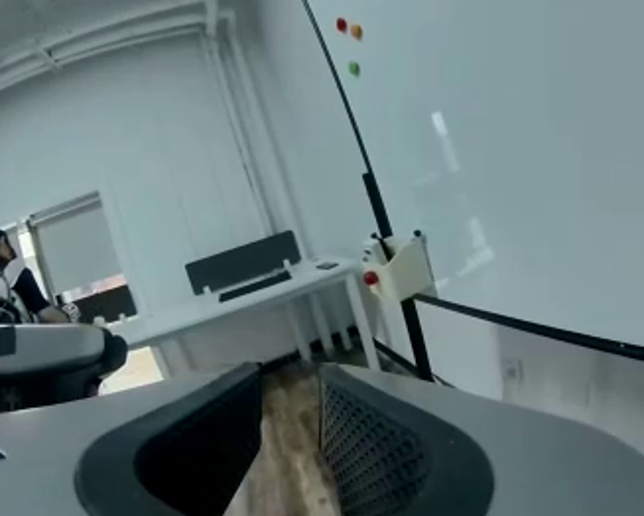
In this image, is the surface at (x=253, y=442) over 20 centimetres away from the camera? No.
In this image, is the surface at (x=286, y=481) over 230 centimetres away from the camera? No.
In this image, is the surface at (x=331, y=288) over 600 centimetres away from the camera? No.
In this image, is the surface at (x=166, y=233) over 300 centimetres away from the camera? No.
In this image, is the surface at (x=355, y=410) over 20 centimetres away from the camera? No.
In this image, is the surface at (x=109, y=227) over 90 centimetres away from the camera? Yes.
